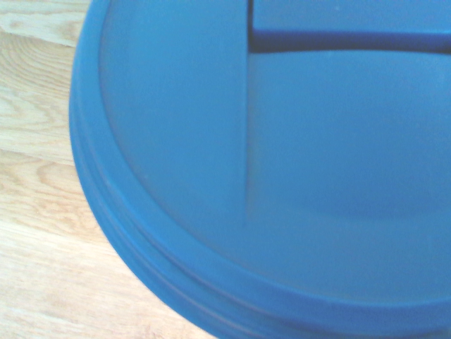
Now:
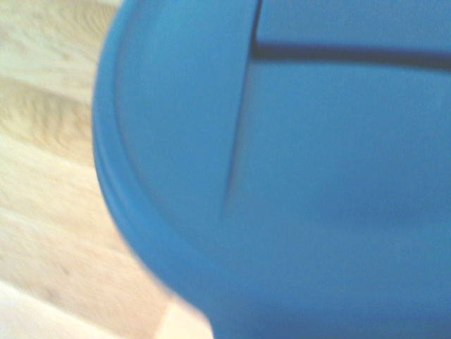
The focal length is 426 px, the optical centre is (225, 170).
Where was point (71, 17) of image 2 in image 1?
out of view
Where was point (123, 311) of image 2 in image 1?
out of view
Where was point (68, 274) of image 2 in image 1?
out of view
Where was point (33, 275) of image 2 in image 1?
out of view
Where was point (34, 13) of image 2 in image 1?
out of view
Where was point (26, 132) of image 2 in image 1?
out of view
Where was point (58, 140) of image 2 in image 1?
out of view
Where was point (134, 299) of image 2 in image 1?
out of view
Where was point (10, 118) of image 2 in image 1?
out of view
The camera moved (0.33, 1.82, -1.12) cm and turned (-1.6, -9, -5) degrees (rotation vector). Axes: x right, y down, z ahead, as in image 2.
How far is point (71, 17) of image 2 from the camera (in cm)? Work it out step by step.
In image 1: out of view, so can't triangulate
Depth ≈ 37.2 cm
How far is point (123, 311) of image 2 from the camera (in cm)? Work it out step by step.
In image 1: out of view, so can't triangulate
Depth ≈ 27.2 cm
